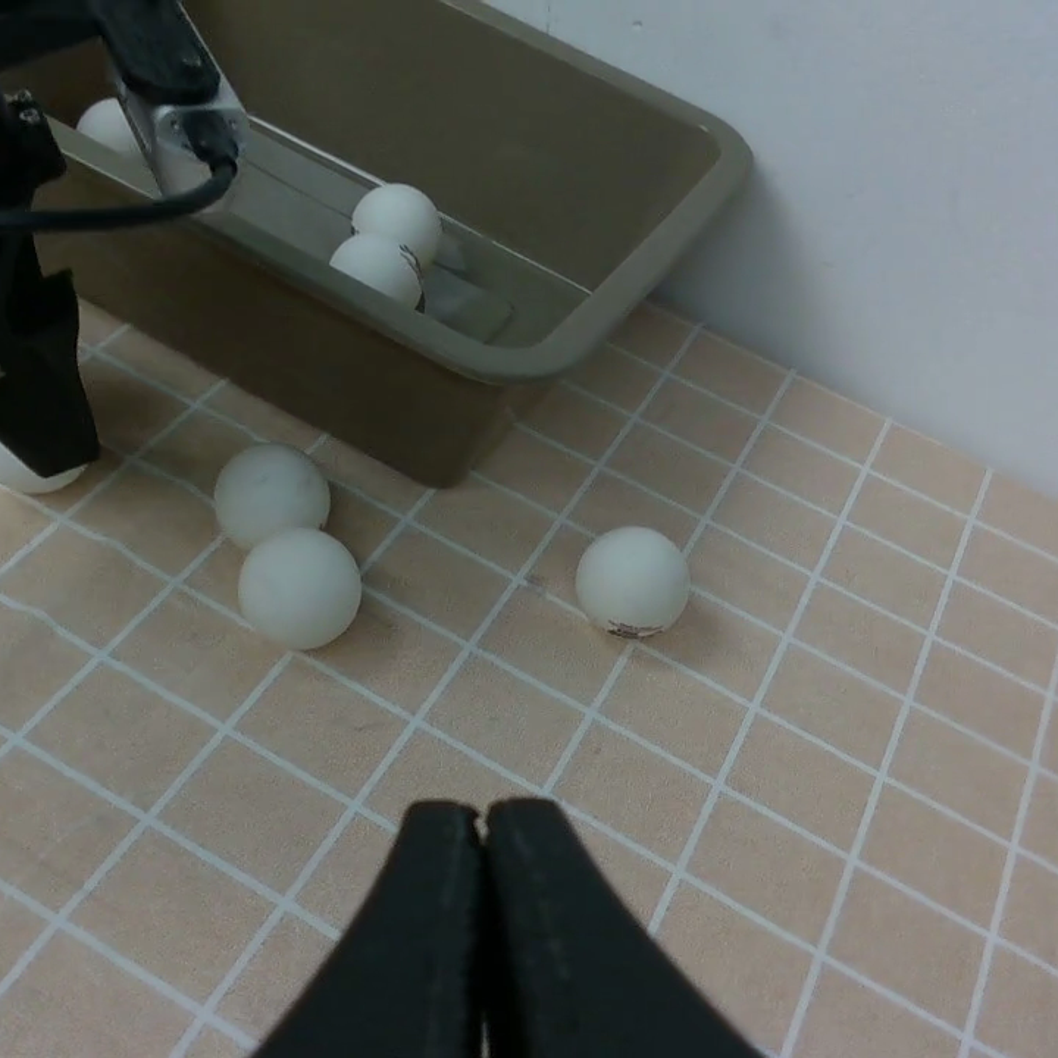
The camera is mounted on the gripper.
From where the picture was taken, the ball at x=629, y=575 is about 46 centimeters away.
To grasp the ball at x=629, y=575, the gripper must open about 4 centimeters.
